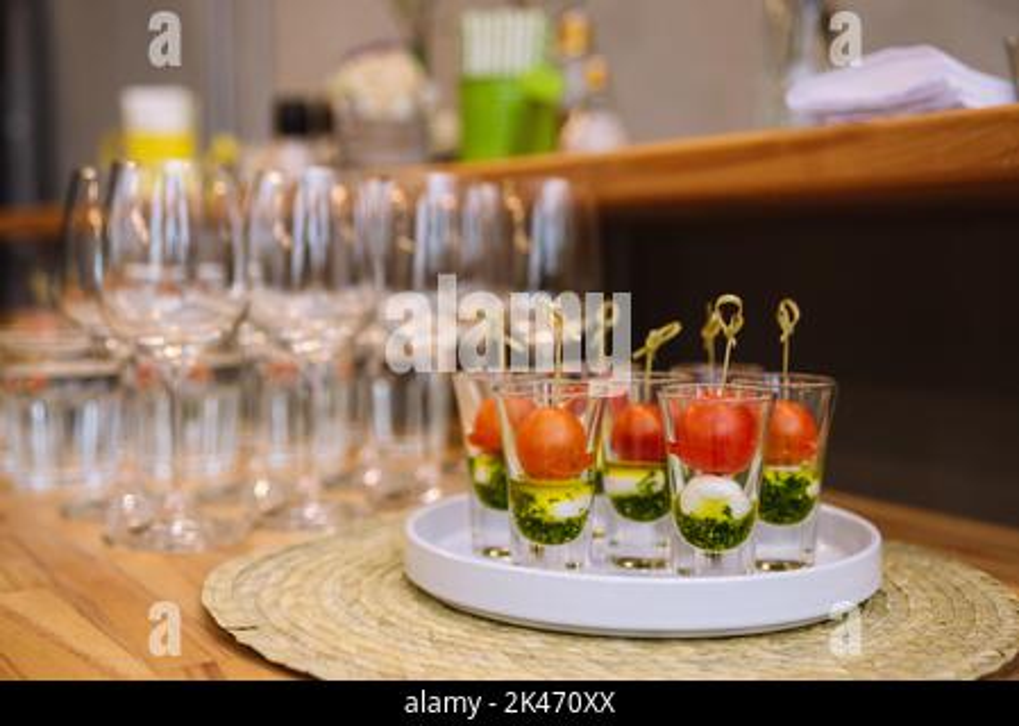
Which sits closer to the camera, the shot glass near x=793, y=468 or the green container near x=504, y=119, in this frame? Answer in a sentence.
The closer one is the shot glass.

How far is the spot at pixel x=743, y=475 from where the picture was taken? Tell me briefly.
Somewhere near 85.3 cm.

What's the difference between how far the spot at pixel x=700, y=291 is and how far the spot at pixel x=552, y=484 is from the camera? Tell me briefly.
About 53.3 cm.

